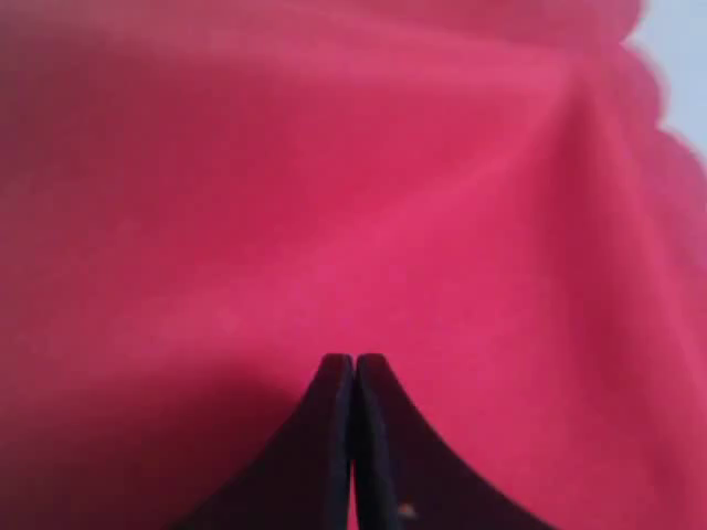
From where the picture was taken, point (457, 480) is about 7cm away.
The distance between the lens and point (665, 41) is 22cm.
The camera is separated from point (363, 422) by 9cm.
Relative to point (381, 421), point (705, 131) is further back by 12cm.
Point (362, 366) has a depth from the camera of 11cm.
